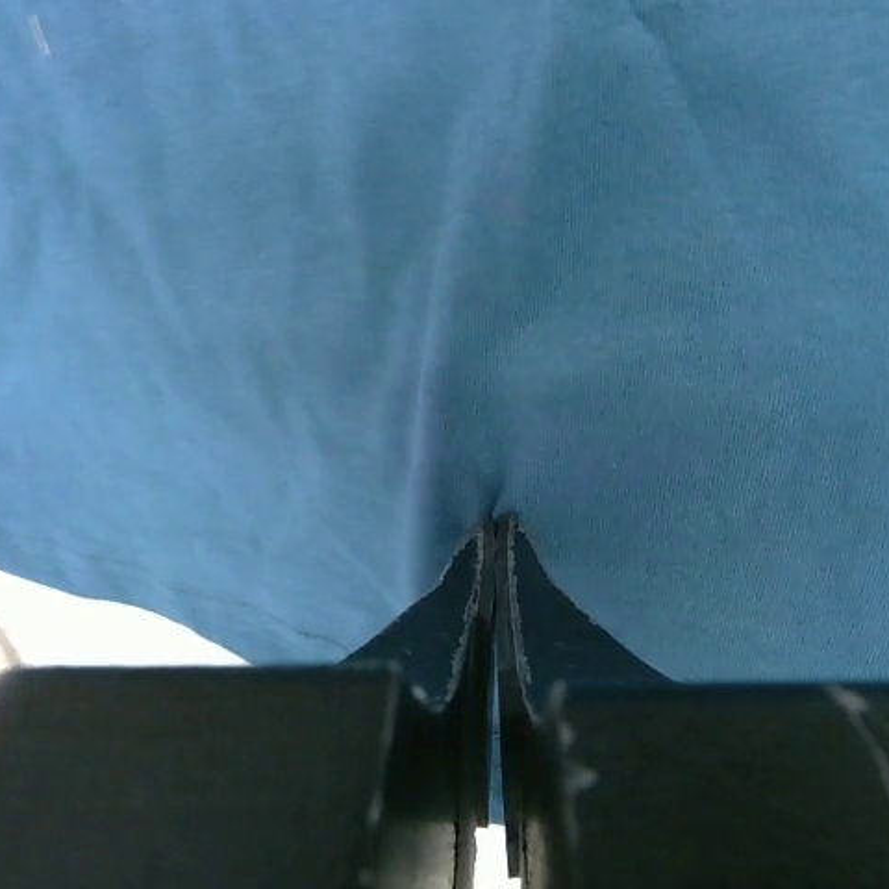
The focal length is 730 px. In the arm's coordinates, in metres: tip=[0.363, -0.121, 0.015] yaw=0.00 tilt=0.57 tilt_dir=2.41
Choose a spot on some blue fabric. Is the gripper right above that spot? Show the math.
Blue fabric: at (286, 291)
Spot straight below the gripper: (509, 522)
Offset right in the picture ≈ -0.050 m
Offset up in the picture ≈ 0.044 m
Picture right, in the arm's axes = (cos(yaw), sin(yaw)) = (cos(0.00), sin(0.00)) = (1.000, 0.000)
Picture up, in the arm's axes = (-sin(yaw), cos(yaw)) = (0.000, 1.000)
Move = offset right × picture right + offset up × picture up = -0.050 × (1.000, 0.000) + 0.044 × (0.000, 1.000) = (-0.050, 0.044) m
Goal = tip + move = (0.363, -0.121) + (-0.050, 0.044) = (0.313, -0.077) m
Length of the move = √((-0.050)² + 0.044²) = 0.067 m
Lined up (within 0.02 m)? 0.067 ≥ 0.02, so no
